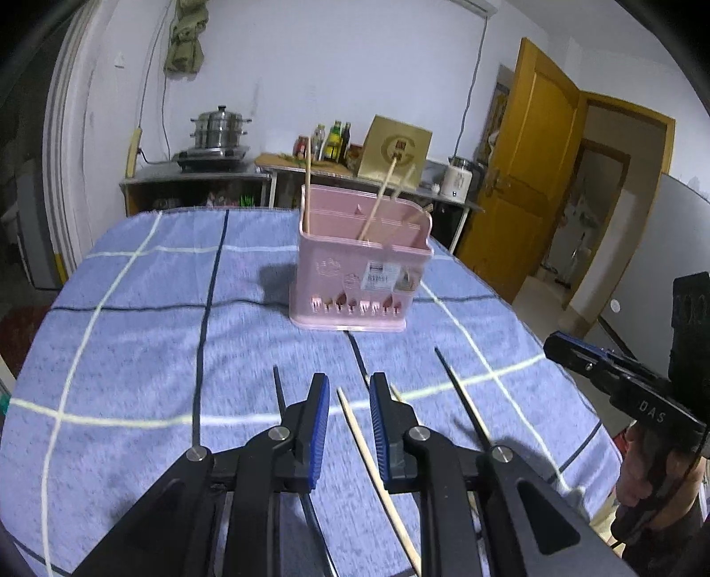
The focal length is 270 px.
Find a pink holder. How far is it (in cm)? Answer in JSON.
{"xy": [362, 266], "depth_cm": 27.9}
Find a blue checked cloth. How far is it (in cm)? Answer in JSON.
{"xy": [133, 337], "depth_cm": 22.4}
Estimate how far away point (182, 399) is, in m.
0.195
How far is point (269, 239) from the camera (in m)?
0.463
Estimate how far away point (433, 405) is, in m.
0.255
